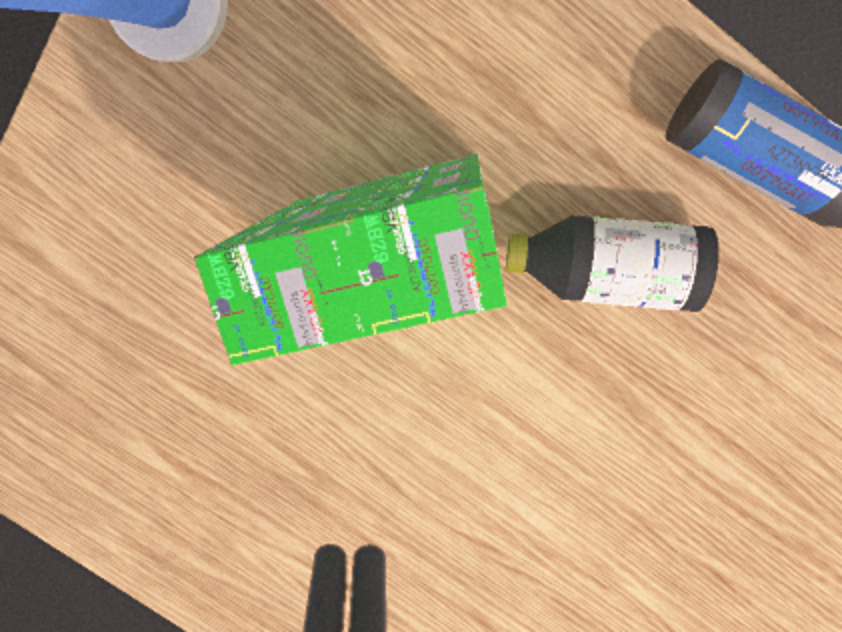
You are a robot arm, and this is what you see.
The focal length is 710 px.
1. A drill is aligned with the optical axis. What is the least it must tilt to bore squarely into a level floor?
17 degrees
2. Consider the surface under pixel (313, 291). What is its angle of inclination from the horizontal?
0 degrees
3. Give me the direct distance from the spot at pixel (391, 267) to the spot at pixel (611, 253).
22 cm
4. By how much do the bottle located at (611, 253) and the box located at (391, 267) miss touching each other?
1 cm
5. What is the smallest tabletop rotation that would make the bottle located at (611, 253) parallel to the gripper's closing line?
3 degrees
